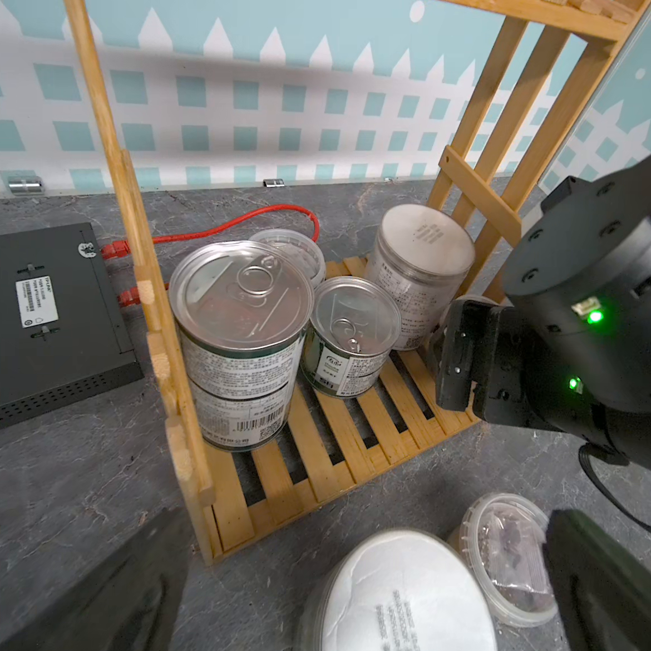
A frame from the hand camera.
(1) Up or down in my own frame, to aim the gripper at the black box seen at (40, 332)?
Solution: It's down in the gripper's frame.
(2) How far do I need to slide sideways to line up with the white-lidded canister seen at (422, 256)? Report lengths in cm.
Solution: Approximately 4.7cm right.
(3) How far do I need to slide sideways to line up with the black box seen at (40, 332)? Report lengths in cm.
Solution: Approximately 23.7cm left.
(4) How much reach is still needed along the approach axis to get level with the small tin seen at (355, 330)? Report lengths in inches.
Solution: About 7.5in.
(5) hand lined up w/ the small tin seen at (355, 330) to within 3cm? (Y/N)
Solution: N
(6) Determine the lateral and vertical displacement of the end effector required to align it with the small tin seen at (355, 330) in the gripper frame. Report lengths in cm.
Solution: You'd move 0.5cm left and 4.5cm down.
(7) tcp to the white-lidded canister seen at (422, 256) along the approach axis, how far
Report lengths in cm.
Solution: The white-lidded canister seen at (422, 256): 22.2cm.
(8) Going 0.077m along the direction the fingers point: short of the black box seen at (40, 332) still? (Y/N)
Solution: Y
